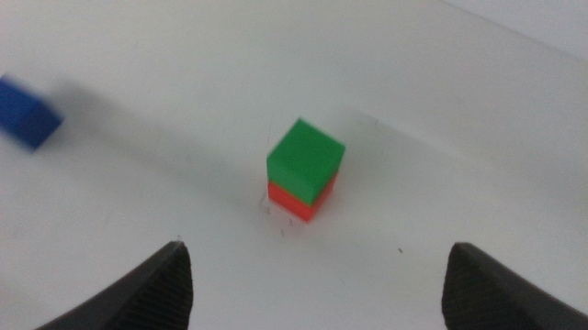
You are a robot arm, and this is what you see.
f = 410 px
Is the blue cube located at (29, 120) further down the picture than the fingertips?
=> no
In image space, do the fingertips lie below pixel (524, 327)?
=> no
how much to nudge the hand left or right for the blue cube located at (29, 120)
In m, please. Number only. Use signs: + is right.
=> -0.277
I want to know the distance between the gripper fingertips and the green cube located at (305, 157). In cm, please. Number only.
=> 23.0
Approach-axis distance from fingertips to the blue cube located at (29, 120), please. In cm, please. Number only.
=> 31.2
